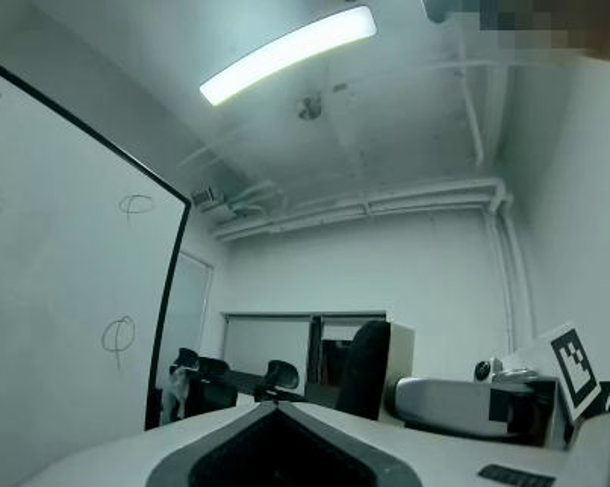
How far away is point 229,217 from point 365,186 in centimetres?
187.6

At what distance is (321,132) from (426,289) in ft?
6.466

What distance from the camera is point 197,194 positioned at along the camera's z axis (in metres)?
2.816

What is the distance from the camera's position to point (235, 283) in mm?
3140

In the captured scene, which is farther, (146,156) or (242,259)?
(242,259)

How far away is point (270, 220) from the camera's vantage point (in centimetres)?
278.1

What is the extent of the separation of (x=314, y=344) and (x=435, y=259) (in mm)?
1601

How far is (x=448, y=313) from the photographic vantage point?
1.994 m

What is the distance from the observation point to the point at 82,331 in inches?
12.45

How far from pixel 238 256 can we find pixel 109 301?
299.3 centimetres

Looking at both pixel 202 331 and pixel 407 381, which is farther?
pixel 202 331

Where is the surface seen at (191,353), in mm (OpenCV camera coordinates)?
(-1093, 1045, 1864)

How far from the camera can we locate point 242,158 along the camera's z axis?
9.303 feet

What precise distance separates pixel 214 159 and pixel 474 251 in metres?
3.068

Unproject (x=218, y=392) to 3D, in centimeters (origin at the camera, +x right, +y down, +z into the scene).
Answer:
(-68.2, 119.5, 150.3)

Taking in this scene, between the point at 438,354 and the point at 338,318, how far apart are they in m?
1.100

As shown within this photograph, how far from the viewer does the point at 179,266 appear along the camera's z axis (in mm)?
2504

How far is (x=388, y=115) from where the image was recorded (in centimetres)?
225.7

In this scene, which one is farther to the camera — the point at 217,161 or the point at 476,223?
the point at 217,161

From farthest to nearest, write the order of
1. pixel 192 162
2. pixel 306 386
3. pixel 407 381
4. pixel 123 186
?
pixel 192 162 > pixel 306 386 > pixel 123 186 > pixel 407 381

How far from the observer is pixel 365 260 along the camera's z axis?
2560 mm

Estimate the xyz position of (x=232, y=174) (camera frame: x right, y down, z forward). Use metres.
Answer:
(-1.006, -1.006, 3.156)

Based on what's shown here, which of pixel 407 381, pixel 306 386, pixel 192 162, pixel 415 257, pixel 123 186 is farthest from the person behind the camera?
pixel 192 162
